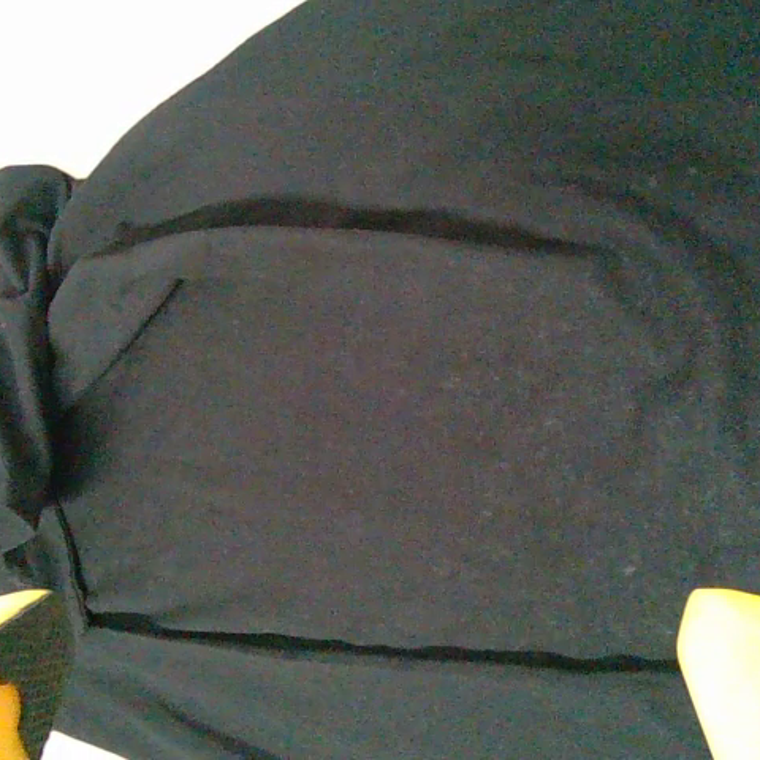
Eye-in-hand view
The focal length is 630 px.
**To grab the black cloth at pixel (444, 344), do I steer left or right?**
Right, judging by the image.

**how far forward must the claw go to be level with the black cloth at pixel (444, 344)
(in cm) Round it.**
Something like 15 centimetres.

